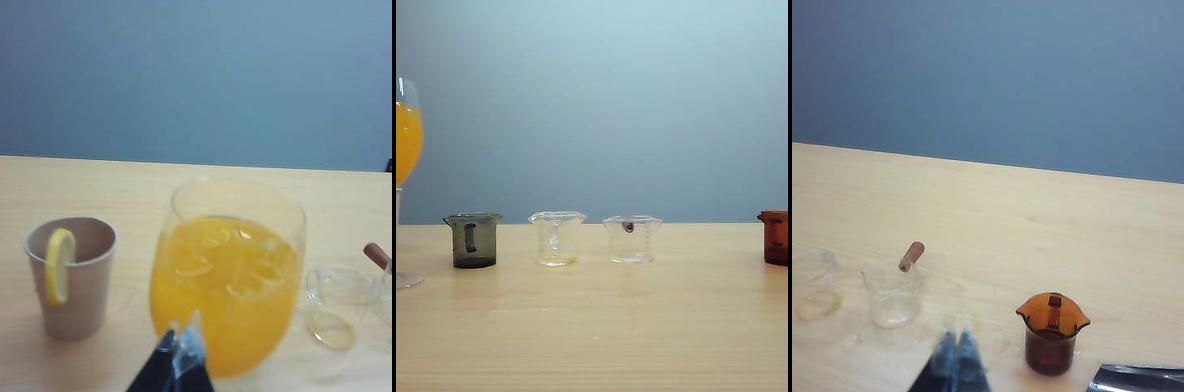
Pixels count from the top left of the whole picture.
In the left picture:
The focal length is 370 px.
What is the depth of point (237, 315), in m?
0.16
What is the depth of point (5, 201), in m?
0.53
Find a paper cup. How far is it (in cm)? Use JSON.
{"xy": [72, 277], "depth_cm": 28.7}
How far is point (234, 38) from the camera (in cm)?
162.5
